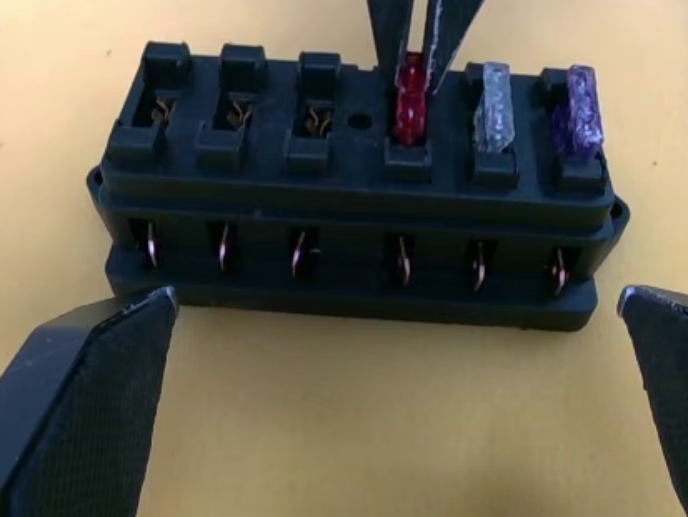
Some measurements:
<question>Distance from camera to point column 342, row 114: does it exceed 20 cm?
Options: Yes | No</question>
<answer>No</answer>
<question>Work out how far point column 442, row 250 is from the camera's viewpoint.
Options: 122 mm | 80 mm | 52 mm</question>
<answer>122 mm</answer>
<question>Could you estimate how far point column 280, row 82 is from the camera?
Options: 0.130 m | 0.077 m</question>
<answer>0.130 m</answer>
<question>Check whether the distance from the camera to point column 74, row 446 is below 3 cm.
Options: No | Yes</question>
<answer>No</answer>
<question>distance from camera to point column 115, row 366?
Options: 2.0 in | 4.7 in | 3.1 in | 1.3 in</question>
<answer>3.1 in</answer>
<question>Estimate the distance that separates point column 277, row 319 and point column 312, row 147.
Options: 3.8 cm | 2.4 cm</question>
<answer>3.8 cm</answer>
